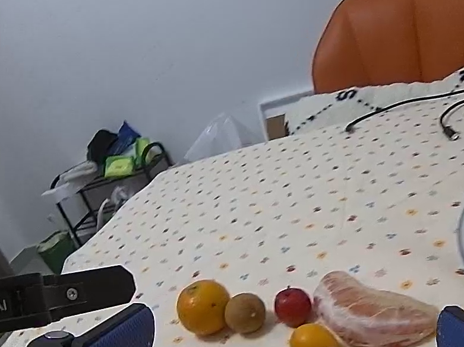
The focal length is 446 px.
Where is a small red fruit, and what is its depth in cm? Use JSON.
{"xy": [292, 307], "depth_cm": 27.3}
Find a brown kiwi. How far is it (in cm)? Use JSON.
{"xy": [245, 313], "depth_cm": 27.6}
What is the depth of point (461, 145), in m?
0.431
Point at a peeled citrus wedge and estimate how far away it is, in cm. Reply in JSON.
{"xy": [375, 311], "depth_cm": 23.8}
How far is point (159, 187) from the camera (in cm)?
62.2
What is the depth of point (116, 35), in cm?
182.0
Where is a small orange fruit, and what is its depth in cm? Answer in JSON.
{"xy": [311, 341], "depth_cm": 23.4}
